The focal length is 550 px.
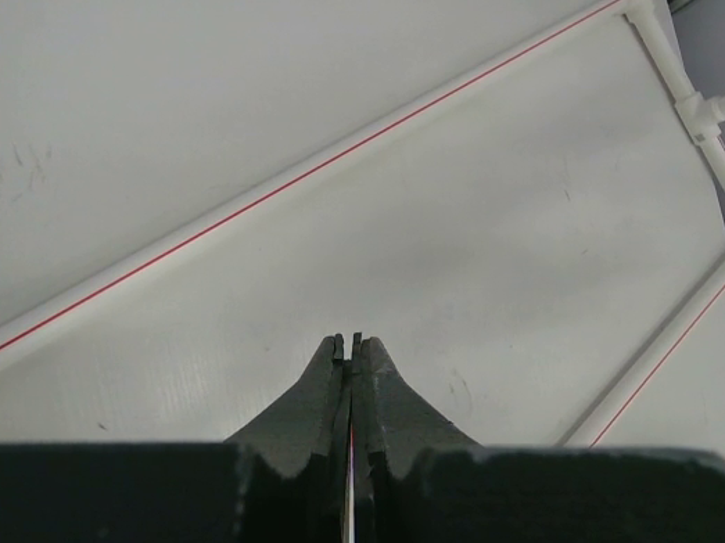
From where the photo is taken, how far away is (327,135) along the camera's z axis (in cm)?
50.7

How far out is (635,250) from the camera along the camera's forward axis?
2.145ft

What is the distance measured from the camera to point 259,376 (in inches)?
17.38

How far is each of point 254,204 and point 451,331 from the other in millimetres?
220

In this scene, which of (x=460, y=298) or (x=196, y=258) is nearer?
(x=196, y=258)

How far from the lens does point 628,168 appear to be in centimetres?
67.5

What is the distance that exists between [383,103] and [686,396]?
498 mm

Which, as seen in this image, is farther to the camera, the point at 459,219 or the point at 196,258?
the point at 459,219

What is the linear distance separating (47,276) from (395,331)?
286 millimetres

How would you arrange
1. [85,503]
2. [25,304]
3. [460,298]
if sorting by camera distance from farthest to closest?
[460,298]
[25,304]
[85,503]

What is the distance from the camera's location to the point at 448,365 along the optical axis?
0.52m

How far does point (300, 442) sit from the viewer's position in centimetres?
7.8

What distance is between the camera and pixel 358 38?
0.54m

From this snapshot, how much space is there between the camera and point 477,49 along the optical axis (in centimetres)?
60.4

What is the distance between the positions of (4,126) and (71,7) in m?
0.11

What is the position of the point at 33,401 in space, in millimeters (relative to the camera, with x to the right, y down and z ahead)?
(-229, 90, 373)

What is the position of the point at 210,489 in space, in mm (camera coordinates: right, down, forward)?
(-9, 13, 33)

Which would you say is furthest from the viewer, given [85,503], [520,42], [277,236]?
[520,42]

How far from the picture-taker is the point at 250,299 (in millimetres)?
450

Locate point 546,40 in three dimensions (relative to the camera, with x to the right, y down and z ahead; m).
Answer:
(0.219, -0.273, 0.649)

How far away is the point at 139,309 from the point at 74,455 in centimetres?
40.9

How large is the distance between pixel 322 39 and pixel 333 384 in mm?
484

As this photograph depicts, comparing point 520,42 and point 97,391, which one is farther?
point 520,42
